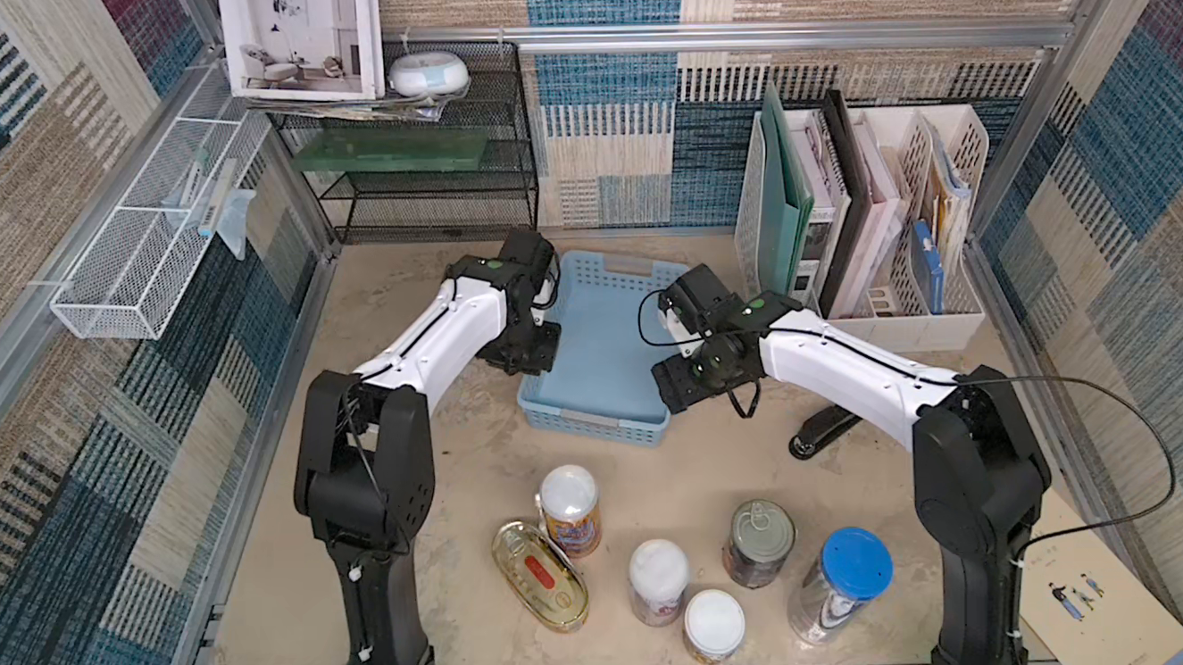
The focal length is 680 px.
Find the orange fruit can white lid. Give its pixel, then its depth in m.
(715, 619), 0.759 m
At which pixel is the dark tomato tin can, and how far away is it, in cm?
(762, 536), 78.4 cm
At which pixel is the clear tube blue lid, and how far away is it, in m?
(853, 566), 0.662 m
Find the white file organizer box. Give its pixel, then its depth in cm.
(880, 205), 83.7 cm
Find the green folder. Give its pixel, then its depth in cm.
(786, 204), 83.0 cm
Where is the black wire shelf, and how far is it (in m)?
(447, 153), 1.019 m
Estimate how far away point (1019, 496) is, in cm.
52.9
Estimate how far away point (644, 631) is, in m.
0.81
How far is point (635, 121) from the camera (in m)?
1.10
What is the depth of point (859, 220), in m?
0.87
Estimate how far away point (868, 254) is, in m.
0.97
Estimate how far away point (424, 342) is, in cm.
58.8
